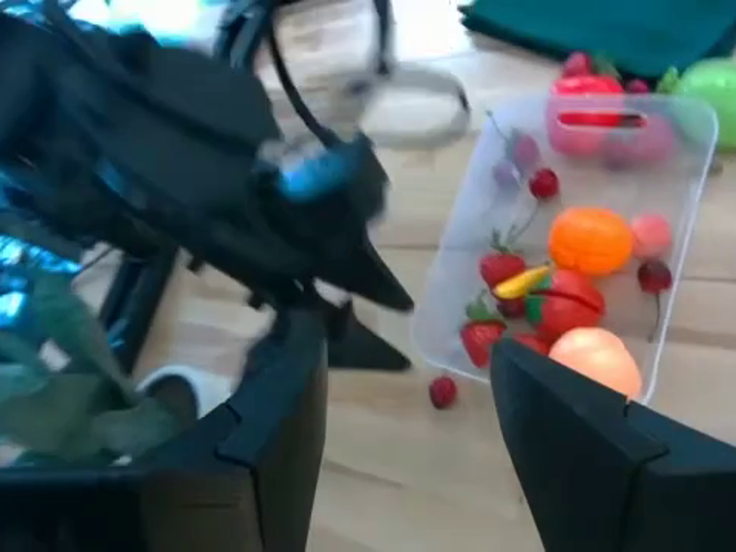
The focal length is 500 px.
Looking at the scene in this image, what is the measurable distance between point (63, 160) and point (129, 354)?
15.06 inches

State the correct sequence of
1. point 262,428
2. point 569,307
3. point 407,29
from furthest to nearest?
point 407,29 → point 569,307 → point 262,428

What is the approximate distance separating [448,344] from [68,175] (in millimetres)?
275

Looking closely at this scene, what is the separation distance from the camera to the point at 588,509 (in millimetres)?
70

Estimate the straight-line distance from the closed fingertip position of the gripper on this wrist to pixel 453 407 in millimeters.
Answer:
275

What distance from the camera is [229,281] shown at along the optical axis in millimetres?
531

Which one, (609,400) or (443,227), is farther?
(443,227)

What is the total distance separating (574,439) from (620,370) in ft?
0.784

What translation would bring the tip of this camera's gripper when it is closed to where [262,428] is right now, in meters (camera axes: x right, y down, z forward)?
(-0.026, 0.002, -0.043)

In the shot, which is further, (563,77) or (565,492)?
(563,77)

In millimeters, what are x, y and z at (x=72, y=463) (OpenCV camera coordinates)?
(-175, 111, 297)

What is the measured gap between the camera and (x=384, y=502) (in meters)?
0.366

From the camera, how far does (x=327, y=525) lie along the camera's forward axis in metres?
0.381

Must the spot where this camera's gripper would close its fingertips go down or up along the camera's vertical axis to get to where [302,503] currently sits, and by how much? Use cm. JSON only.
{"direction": "down", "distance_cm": 1.8}

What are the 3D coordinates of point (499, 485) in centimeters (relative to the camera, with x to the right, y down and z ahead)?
(8.8, 14.0, 33.3)

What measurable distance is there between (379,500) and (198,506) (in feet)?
1.176

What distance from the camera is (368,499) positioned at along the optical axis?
1.223 feet

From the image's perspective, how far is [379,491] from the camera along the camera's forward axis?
37.0 cm

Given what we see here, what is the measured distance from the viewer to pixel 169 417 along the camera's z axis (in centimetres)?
39.4

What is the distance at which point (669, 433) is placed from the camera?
0.064 m

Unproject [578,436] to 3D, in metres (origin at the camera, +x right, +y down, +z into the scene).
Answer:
(0.031, 0.023, 0.072)

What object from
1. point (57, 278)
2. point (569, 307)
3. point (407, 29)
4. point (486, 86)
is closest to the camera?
point (569, 307)

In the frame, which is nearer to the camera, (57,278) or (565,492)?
(565,492)

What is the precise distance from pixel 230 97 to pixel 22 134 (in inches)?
4.01

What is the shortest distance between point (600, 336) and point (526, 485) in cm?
23.7

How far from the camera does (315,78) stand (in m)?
0.587

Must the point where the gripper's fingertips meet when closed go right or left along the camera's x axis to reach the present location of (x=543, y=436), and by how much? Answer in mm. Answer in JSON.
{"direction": "right", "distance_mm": 17}
